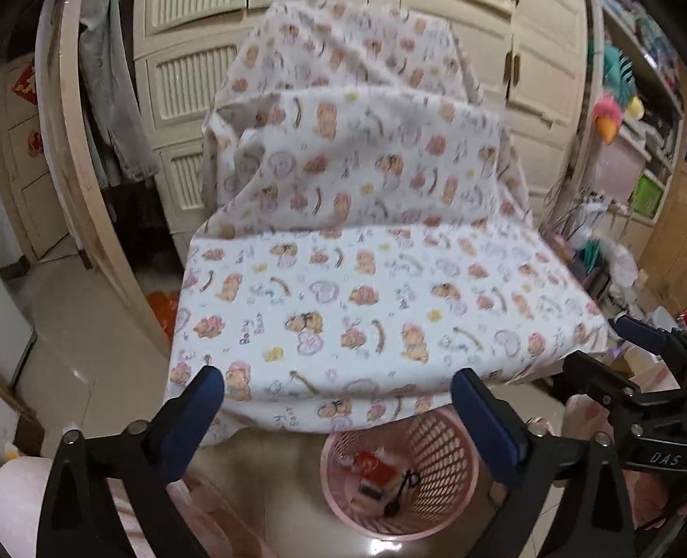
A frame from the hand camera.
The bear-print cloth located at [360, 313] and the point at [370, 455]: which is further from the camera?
point at [370, 455]

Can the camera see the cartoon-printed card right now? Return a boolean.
False

